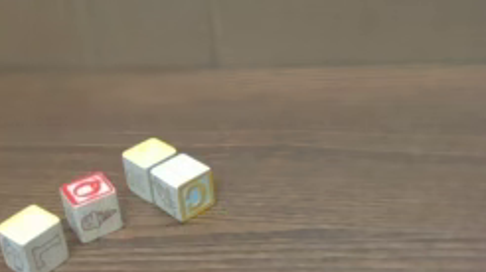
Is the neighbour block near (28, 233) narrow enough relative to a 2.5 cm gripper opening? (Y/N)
N
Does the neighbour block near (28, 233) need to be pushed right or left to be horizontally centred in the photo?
right
